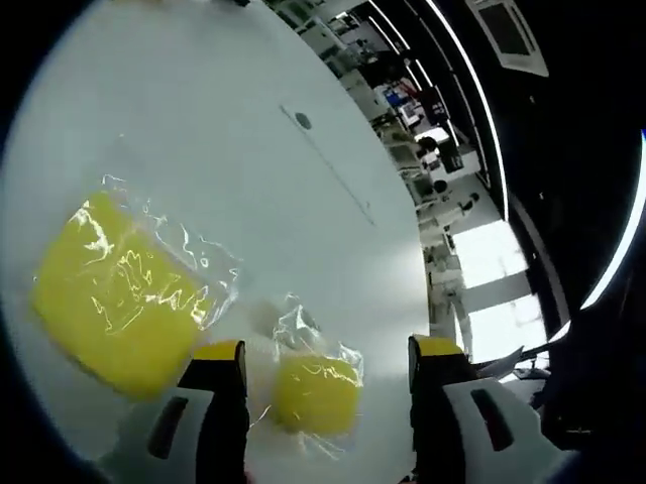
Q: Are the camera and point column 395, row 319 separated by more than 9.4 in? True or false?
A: True
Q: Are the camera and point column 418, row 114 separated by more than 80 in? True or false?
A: True
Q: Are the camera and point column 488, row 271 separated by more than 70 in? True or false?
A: True
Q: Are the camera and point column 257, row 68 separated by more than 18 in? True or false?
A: False
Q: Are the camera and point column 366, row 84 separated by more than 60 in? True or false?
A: True
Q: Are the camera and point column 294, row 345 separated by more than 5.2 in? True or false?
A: True
